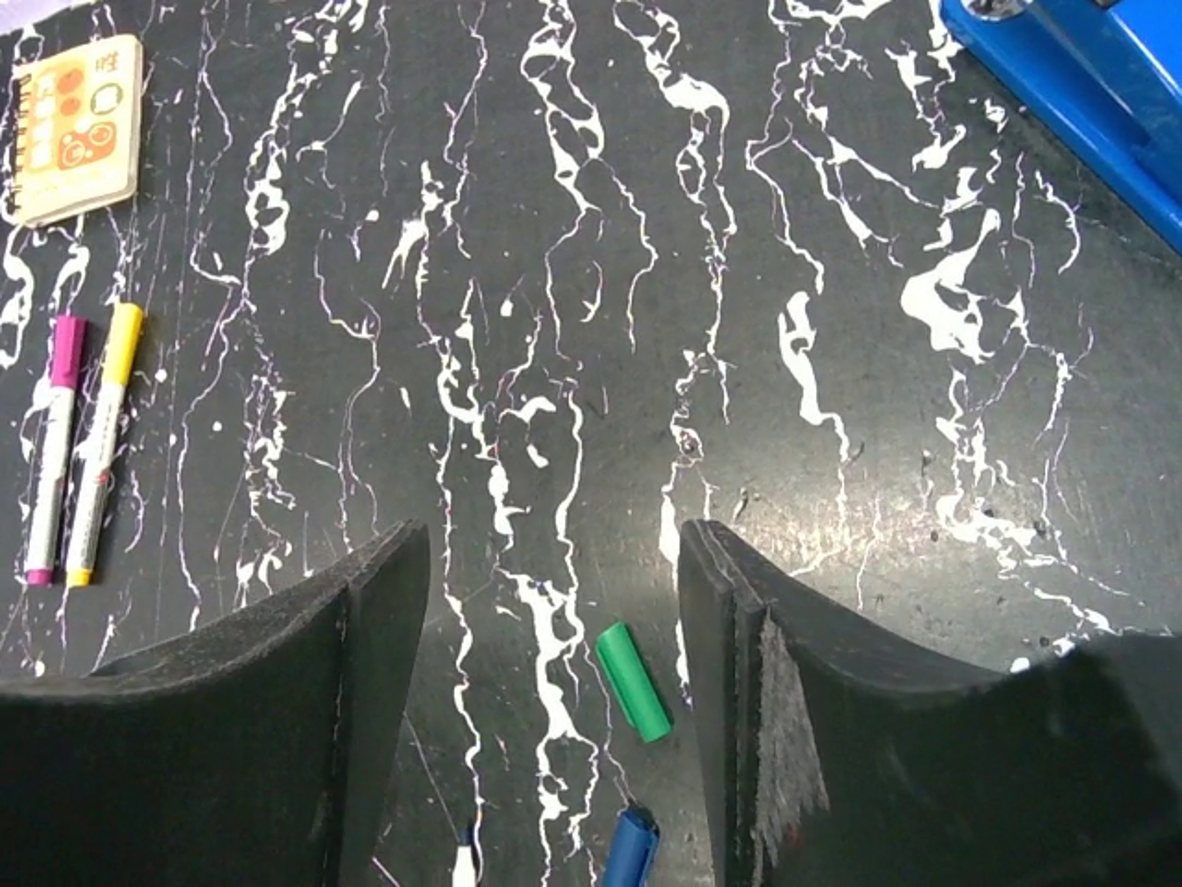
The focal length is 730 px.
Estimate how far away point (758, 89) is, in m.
0.30
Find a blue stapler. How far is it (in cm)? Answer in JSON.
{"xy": [1094, 65], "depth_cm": 23.8}
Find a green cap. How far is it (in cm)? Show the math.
Pixel: (621, 664)
Edges: (607, 631), (656, 739)
Apparent size = sqrt((656 - 607)^2 + (739 - 631)^2) = 119 px
Physical size ≈ 4.0 cm
Depth = focal length * physical size / apparent size = 730 * 4.0 / 119 = 24.5 cm
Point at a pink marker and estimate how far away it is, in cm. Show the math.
Pixel: (67, 328)
Edges: (37, 585), (71, 316)
Apparent size = sqrt((71 - 37)^2 + (585 - 316)^2) = 271 px
Physical size ≈ 13.8 cm
Depth = focal length * physical size / apparent size = 730 * 13.8 / 271 = 37.2 cm
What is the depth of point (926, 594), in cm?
24.7
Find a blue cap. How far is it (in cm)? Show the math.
Pixel: (634, 845)
Edges: (611, 845), (654, 855)
Apparent size = sqrt((654 - 611)^2 + (855 - 845)^2) = 44 px
Physical size ≈ 1.5 cm
Depth = focal length * physical size / apparent size = 730 * 1.5 / 44 = 24.9 cm
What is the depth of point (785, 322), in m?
0.28
